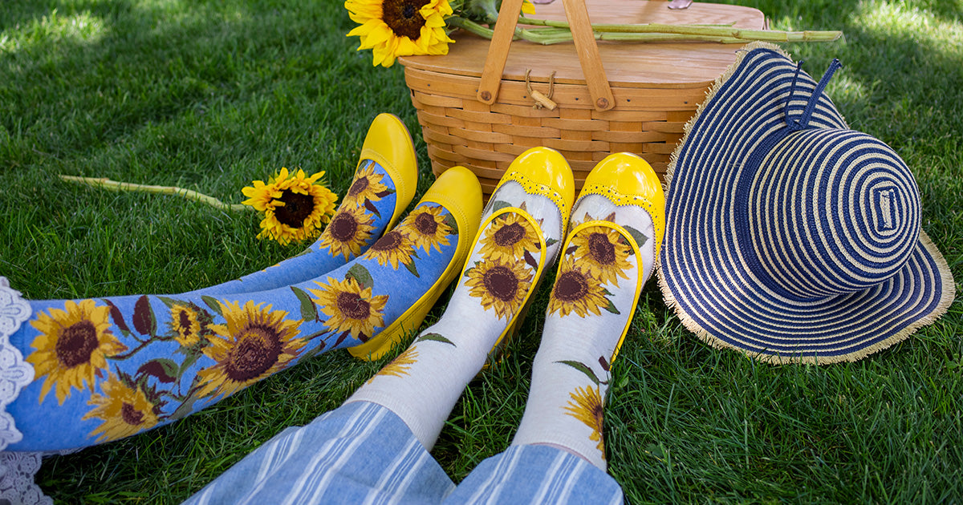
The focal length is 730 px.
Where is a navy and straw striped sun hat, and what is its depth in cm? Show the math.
Pixel: (793, 224)
Endpoints: (712, 88), (871, 351)
Span in the image = sqrt((871 - 712)**2 + (351 - 88)**2) = 307 px
Actual span ~ 32.3 cm
Depth = focal length * actual span / span in the image = 730 * 32.3 / 307 = 76.8 cm
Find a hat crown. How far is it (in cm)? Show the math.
Pixel: (832, 213)
Endpoints: (755, 252), (911, 173)
Span in the image = sqrt((911 - 755)**2 + (252 - 173)**2) = 175 px
Actual span ~ 17.0 cm
Depth = focal length * actual span / span in the image = 730 * 17.0 / 175 = 70.9 cm
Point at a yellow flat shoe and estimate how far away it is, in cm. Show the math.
Pixel: (543, 183)
Endpoints: (497, 359), (545, 147)
Span in the image = sqrt((545 - 497)**2 + (359 - 147)**2) = 217 px
Actual span ~ 26.0 cm
Depth = focal length * actual span / span in the image = 730 * 26.0 / 217 = 87.5 cm
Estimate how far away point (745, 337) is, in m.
0.76
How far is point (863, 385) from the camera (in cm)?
69.3
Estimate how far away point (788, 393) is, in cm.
69.9
